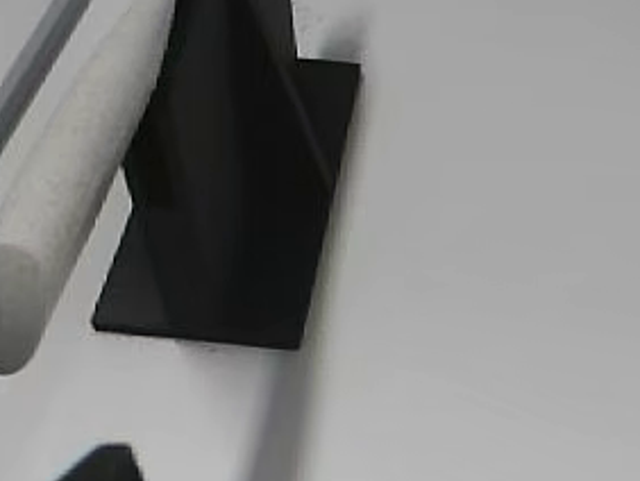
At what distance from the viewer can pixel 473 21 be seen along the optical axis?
537 mm

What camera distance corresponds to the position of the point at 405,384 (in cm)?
40.8

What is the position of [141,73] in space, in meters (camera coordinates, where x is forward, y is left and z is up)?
(0.313, 0.048, 0.045)

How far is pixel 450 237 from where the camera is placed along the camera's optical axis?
0.452 metres

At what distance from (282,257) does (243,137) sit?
0.169ft

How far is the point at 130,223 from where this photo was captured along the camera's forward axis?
18.17 inches

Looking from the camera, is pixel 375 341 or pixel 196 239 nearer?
pixel 196 239

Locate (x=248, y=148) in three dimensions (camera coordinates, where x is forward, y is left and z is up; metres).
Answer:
(0.432, 0.027, 0.035)

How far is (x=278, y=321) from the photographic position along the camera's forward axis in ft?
1.399

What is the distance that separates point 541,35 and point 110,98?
0.285 meters

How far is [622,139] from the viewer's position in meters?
0.481

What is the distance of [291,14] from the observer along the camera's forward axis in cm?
49.5

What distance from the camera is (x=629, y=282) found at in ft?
1.415

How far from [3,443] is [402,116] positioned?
216 mm

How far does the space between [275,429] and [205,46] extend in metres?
0.135

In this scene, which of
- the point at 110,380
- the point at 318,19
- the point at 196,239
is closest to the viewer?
the point at 196,239

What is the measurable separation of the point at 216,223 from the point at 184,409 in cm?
6.9

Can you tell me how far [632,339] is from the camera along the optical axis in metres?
0.414

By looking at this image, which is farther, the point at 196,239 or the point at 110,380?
the point at 110,380

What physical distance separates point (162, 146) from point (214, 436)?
0.111m

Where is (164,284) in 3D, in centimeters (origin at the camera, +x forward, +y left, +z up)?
(40.8, 5.5, -1.6)

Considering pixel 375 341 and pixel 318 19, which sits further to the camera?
pixel 318 19

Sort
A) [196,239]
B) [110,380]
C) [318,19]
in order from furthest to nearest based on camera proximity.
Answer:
1. [318,19]
2. [110,380]
3. [196,239]
